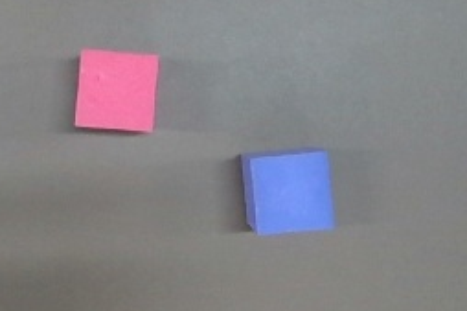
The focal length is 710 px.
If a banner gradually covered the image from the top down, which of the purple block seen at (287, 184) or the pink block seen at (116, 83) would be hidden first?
the pink block
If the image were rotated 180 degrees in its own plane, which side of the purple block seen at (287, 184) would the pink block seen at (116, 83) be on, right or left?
right
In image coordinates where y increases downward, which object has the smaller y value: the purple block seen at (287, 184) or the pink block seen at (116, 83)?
the pink block
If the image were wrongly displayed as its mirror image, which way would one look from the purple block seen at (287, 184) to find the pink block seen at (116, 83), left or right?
right
